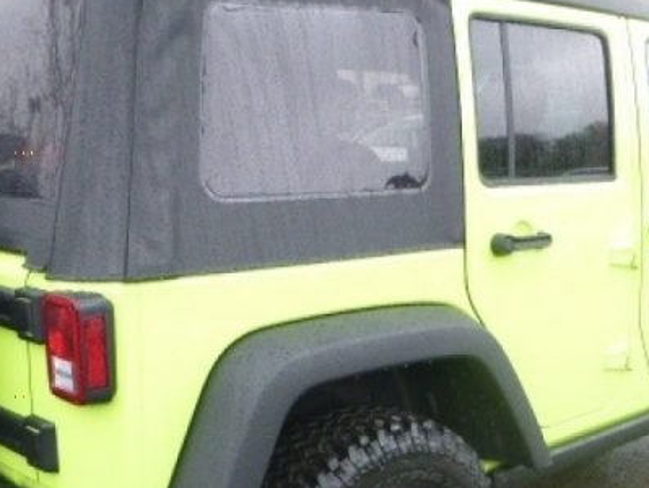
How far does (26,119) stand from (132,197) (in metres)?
0.45

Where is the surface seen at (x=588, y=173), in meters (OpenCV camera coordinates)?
(0.83, -0.22, 3.00)

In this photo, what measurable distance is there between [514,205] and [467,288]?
31cm

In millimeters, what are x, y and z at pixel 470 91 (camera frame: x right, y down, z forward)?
(403, -415, 2630)

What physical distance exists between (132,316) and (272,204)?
17.4 inches

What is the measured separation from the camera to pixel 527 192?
2.76 metres

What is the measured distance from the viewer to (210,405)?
2066 mm

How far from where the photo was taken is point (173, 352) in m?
2.02

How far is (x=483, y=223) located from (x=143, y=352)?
1084mm

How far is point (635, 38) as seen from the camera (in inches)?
127

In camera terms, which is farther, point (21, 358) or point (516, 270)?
point (516, 270)

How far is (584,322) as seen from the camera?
294 cm

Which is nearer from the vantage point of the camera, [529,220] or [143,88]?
[143,88]

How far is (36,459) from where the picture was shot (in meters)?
2.12

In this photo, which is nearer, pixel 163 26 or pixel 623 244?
pixel 163 26

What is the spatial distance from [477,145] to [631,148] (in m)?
0.77

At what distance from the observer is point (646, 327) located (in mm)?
3206

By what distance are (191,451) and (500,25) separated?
4.99 ft

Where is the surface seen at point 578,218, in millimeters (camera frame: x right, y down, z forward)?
(777, -75, 2892)

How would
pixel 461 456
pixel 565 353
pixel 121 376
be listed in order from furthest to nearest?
pixel 565 353
pixel 461 456
pixel 121 376

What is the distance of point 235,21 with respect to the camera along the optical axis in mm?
2198

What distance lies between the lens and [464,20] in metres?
2.63

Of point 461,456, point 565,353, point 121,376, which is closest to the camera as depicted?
point 121,376
